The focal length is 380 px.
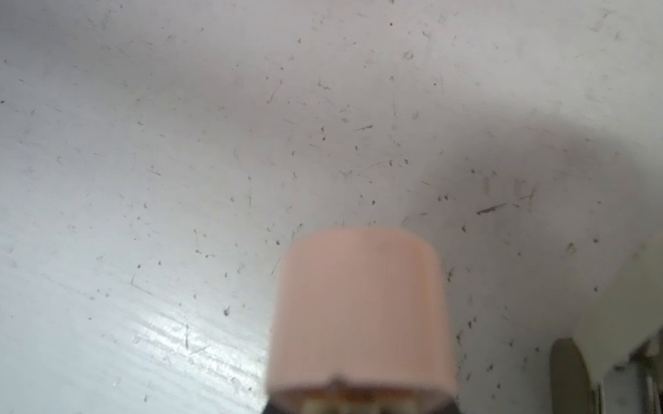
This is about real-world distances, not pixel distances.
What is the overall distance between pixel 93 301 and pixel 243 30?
122mm

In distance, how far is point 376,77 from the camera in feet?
0.494

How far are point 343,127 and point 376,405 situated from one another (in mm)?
105

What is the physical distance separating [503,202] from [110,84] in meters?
0.173

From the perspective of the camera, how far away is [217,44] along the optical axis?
163 mm

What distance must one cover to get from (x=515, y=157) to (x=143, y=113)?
0.512 feet

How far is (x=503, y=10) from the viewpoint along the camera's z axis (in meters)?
0.143

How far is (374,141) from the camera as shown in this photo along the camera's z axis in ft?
0.491

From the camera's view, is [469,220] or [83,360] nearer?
[469,220]

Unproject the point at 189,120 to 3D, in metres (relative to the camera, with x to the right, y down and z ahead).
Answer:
(-0.060, -0.035, 0.163)

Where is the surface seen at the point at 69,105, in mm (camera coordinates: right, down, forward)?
(-115, -43, 172)

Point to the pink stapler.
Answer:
(360, 317)

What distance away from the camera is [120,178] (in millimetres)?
166

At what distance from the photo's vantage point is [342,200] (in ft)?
0.494

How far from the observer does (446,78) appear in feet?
0.479

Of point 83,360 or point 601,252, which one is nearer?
point 601,252

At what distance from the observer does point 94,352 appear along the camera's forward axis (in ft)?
0.537

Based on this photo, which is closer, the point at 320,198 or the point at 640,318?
the point at 640,318
